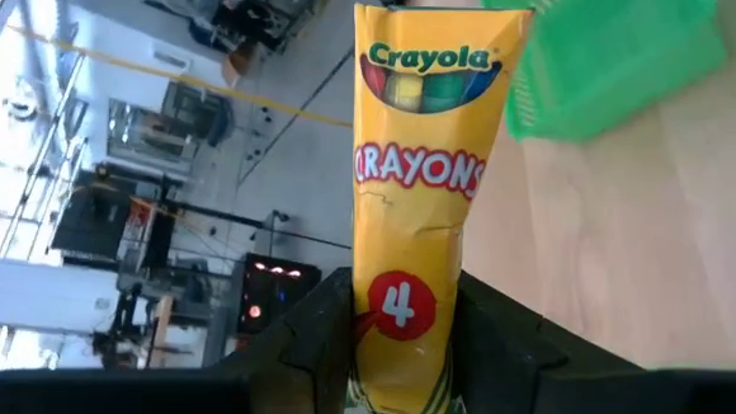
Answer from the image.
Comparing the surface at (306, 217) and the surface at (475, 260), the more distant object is the surface at (306, 217).
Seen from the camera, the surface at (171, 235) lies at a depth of 2.95 metres.
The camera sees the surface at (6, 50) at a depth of 3.48 metres.
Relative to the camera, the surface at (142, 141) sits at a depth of 4.16 metres.
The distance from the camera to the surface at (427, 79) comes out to 0.08 metres.
